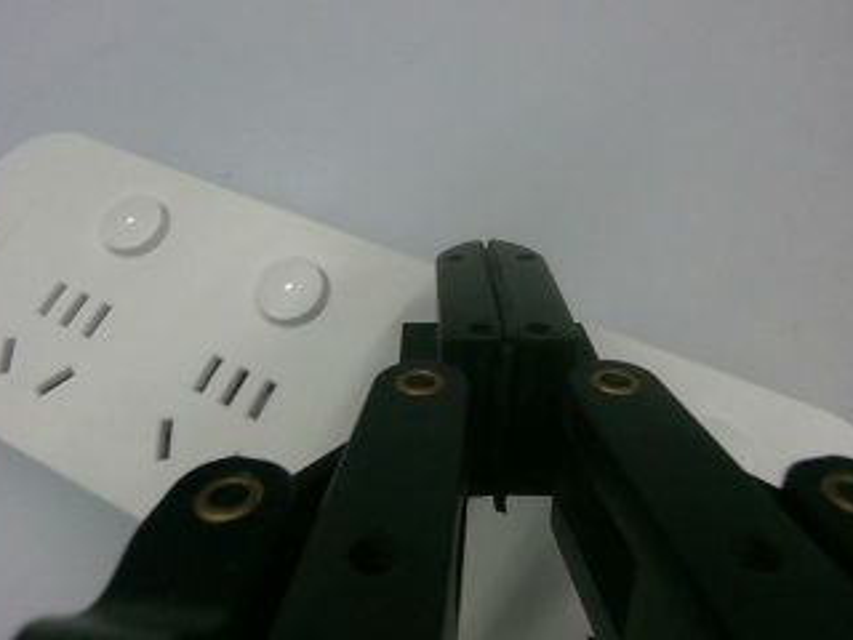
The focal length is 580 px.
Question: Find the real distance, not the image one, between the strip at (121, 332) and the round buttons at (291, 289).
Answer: The distance is about 0.037 metres.

